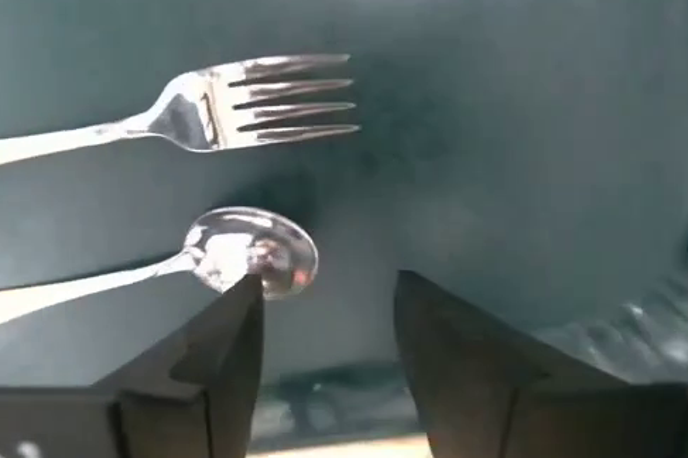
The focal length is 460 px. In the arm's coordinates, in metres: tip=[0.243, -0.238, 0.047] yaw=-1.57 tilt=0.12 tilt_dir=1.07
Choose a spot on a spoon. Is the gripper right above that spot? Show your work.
Spoon: pixel (243, 241)
Spot straight below the gripper: (328, 225)
Offset right in the picture ≈ -0.027 m
Offset up in the picture ≈ -0.003 m
Picture right, in the arm's axes = (cos(yaw), sin(yaw)) = (cos(-1.57), sin(-1.57)) = (0.001, -1.000)
Picture up, in the arm's axes = (-sin(yaw), cos(yaw)) = (1.000, 0.001)
Move = offset right * picture right + offset up * picture up = -0.027 * (0.001, -1.000) + (-0.003) * (1.000, 0.001) = (-0.003, 0.027) m
New position = tip + move = (0.243, -0.238) + (-0.003, 0.027) = (0.240, -0.211) m
Distance to move = sqrt((-0.003)^2 + 0.027^2) = 0.027 m
Lined up (within 0.02 m)? 0.027 >= 0.02, so no
